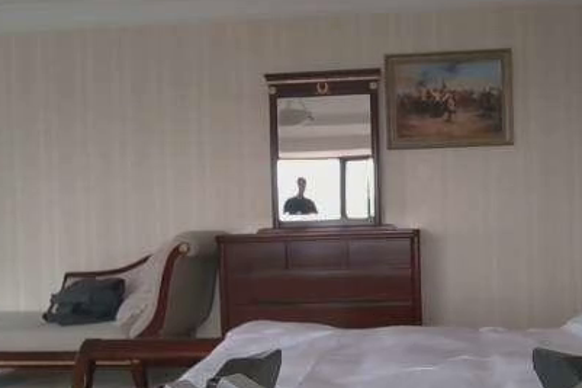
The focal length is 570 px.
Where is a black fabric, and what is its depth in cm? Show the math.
Location: (92, 301)
Edge pixels: (51, 304), (122, 297)
Size in the image = √((122 - 51)² + (304 - 297)²) = 71 px
Actual size ≈ 39.5 cm
Depth = focal length × actual size / size in the image = 570 × 39.5 / 71 = 317.1 cm
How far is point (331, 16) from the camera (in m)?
3.662
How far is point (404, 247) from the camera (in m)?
3.197
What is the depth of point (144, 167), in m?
3.748
